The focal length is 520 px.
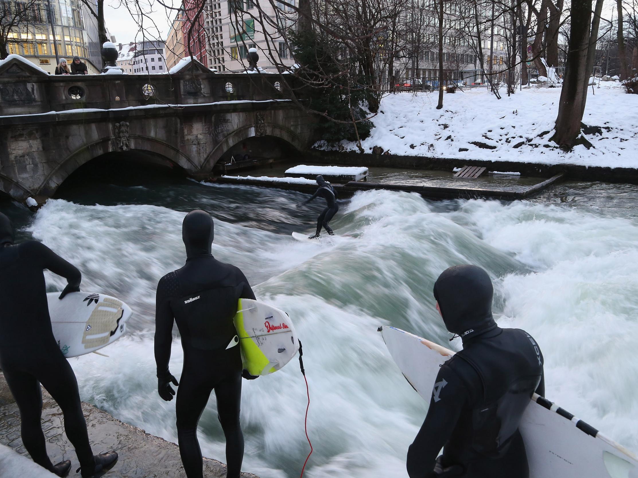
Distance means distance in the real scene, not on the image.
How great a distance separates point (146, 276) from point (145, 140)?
25.8 feet

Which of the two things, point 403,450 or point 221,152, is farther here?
point 221,152

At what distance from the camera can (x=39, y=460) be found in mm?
3500

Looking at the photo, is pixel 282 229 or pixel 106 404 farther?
pixel 282 229

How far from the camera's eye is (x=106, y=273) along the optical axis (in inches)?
395

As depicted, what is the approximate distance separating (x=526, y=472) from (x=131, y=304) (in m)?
7.48

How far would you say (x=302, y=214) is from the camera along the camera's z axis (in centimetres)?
1519

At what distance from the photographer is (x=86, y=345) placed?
3.70 metres

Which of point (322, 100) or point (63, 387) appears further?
point (322, 100)

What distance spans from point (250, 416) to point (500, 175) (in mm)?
15454

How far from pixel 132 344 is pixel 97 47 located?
13273mm

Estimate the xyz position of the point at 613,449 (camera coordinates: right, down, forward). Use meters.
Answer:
(1.24, 0.88, 2.23)

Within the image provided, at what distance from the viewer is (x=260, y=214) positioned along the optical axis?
588 inches

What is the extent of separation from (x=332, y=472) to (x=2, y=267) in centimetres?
307

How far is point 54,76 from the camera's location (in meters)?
13.4

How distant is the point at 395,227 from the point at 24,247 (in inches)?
353

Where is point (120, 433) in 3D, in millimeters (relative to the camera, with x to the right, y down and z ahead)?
(-1538, 1508, 4031)

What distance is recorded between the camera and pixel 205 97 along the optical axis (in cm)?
1805

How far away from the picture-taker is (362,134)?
22.1 metres

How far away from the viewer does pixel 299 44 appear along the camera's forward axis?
18.5 m

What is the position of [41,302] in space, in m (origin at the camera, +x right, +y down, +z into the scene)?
(-1.81, 0.41, 3.37)

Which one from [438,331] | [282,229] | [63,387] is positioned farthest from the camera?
[282,229]

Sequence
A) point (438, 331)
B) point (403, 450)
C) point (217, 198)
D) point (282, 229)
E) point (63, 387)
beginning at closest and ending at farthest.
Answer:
point (63, 387) → point (403, 450) → point (438, 331) → point (282, 229) → point (217, 198)
